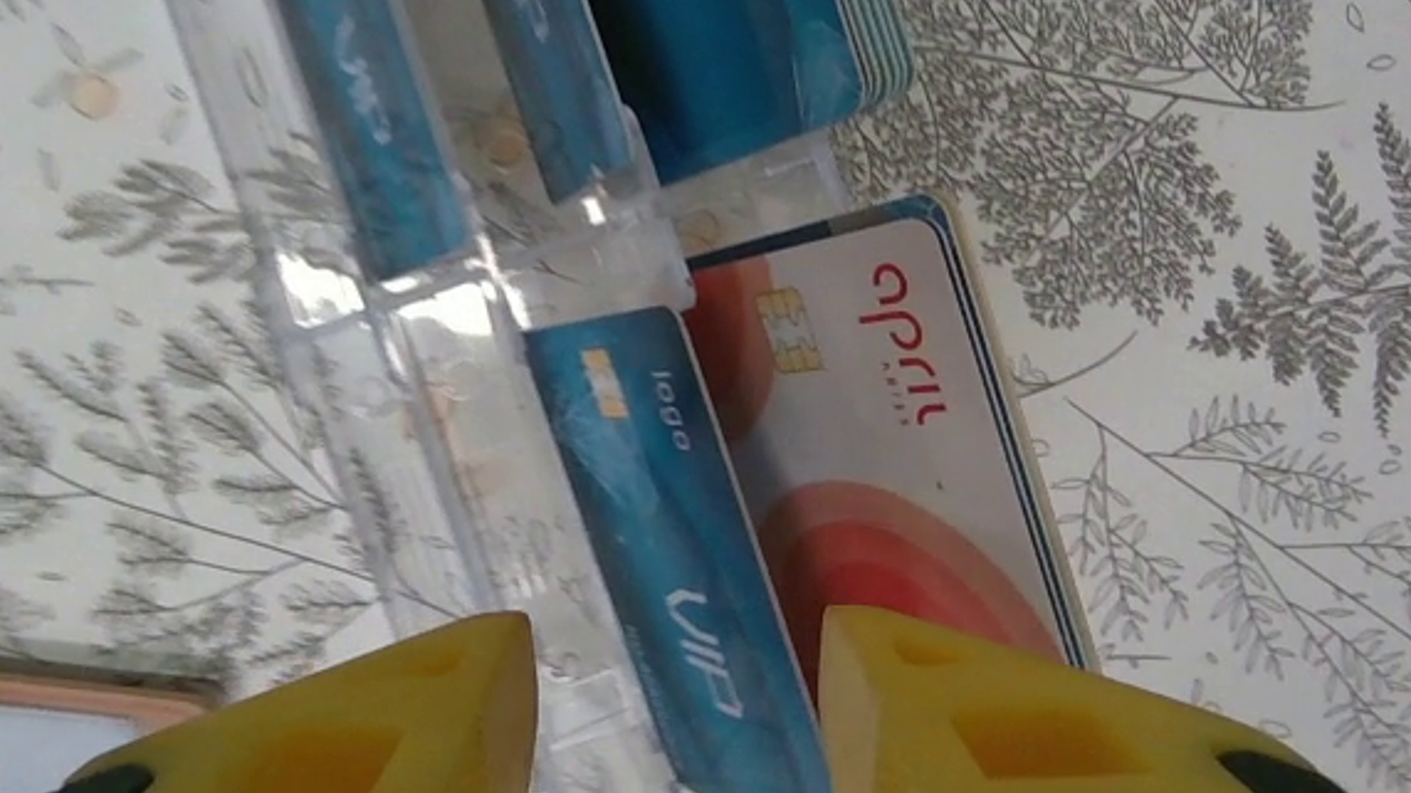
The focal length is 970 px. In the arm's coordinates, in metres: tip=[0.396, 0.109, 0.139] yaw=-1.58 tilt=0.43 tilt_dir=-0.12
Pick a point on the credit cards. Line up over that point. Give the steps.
Credit cards: pixel (661, 611)
Going straight down, the gripper lands at: (658, 529)
Error right in the image ≈ 0.000 m
Error up in the image ≈ -0.016 m
Image right, in the arm's axes = (cos(yaw), sin(yaw)) = (cos(-1.58), sin(-1.58)) = (-0.009, -1.000)
Image up, in the arm's axes = (-sin(yaw), cos(yaw)) = (1.000, -0.009)
Move = error right × image right + error up × image up = 0.000 × (-0.009, -1.000) + (-0.016) × (1.000, -0.009) = (-0.016, 0.000) m
Goal = tip + move = (0.396, 0.109) + (-0.016, 0.000) = (0.380, 0.109) m
Length of the move = √((-0.016)² + 0.000²) = 0.016 m
Lined up before the move (within 0.02 m)? 0.016 < 0.02, so yes
